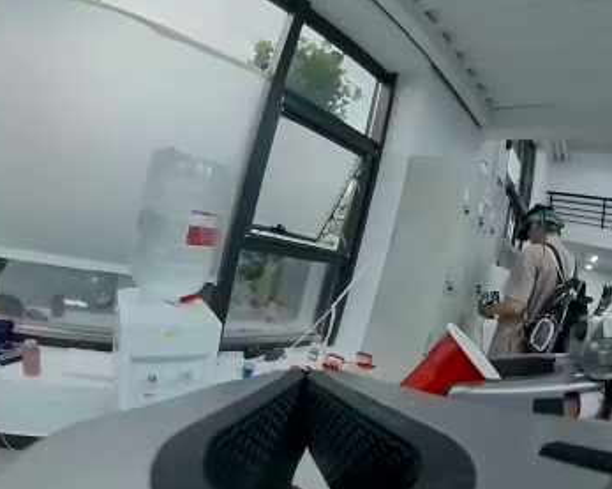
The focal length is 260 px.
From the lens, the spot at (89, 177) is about 3.2 ft away.
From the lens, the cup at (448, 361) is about 0.6 ft away.
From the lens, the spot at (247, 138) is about 4.5 ft away.
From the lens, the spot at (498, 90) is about 6.5 ft away.
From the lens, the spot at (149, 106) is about 3.5 ft away.
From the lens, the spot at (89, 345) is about 3.4 ft away.
